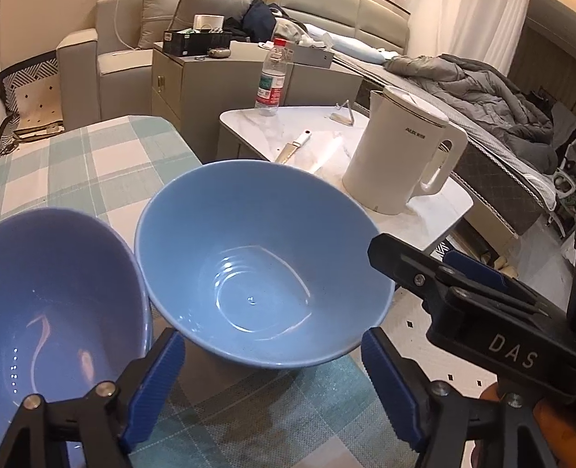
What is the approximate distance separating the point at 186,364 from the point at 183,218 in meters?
0.109

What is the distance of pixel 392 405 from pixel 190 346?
0.542 feet

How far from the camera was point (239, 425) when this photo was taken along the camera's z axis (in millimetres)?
161

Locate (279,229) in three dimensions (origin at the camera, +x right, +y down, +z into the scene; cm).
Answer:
(-0.7, -0.4, 24.2)

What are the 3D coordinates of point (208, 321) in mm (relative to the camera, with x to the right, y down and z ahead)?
(-56, 62, 187)

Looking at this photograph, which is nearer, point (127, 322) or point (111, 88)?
point (127, 322)

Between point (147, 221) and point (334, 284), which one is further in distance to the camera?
point (334, 284)

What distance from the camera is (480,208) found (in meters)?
1.094

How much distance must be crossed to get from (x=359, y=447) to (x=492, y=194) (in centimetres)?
128.5

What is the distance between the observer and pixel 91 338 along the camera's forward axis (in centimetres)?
14.9

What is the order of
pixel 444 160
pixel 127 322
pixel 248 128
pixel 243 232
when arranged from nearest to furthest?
1. pixel 127 322
2. pixel 243 232
3. pixel 444 160
4. pixel 248 128

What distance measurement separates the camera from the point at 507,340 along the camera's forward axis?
0.222 ft

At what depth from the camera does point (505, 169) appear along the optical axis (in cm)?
93.8

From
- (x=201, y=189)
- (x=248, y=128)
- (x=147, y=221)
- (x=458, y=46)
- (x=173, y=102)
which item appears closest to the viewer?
(x=147, y=221)

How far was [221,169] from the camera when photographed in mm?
212

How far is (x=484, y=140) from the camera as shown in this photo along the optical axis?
102.2 cm

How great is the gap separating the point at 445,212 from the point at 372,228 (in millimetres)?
542

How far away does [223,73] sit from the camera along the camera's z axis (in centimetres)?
68.3

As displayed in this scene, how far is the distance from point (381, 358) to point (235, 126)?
2.164 feet

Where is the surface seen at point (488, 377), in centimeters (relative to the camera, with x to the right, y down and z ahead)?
(72.2, 48.3, 71.0)

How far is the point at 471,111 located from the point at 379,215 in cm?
158.6

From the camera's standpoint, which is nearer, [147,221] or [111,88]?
[147,221]

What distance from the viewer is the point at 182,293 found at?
17.6 cm
